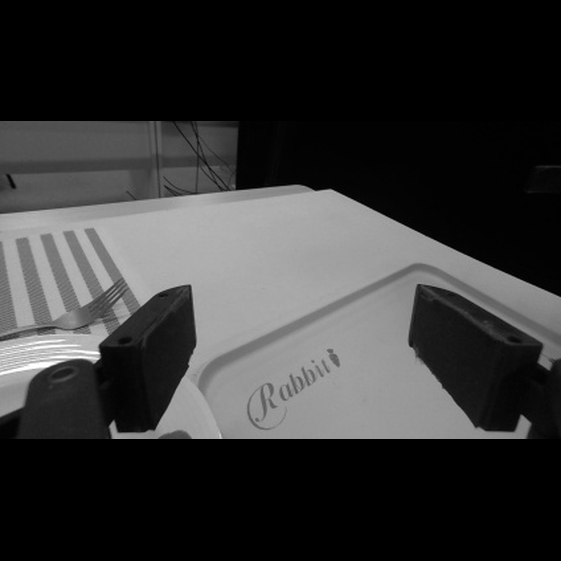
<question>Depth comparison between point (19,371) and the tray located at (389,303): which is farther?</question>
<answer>tray located at (389,303)</answer>
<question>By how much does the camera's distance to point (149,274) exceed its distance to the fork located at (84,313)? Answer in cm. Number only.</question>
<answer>6.2</answer>
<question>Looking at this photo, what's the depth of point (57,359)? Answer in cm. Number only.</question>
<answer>18.5</answer>
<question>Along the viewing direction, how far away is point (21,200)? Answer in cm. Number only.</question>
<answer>170.2</answer>
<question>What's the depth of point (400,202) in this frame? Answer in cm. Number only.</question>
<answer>97.3</answer>
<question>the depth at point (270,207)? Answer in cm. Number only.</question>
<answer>53.3</answer>
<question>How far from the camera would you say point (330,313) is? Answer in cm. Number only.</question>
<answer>30.9</answer>
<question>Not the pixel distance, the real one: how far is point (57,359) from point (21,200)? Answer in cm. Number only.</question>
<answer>213.1</answer>
